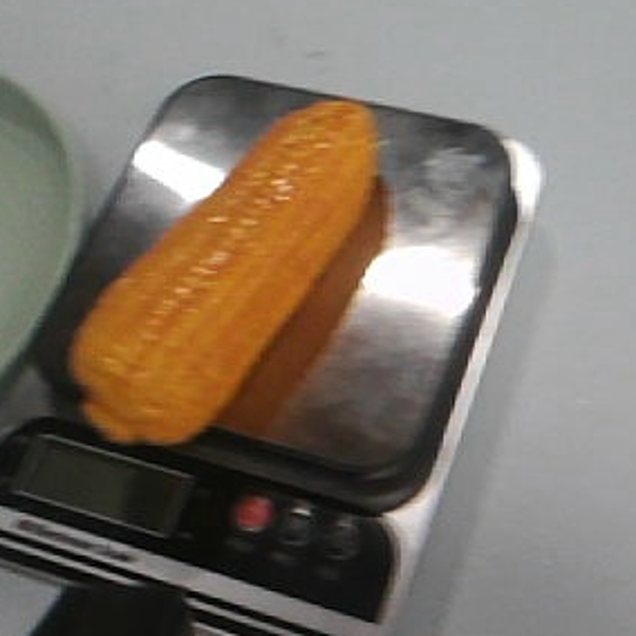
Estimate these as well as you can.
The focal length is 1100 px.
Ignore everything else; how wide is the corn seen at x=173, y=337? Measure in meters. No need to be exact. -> Around 0.04 m.
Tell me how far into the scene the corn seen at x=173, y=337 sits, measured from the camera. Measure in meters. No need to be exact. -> Around 0.31 m.
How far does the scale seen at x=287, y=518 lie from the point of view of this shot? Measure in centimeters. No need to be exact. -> Around 34 cm.
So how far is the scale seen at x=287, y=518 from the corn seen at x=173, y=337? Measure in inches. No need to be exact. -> Around 3 in.
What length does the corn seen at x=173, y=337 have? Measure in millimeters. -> Around 130 mm.
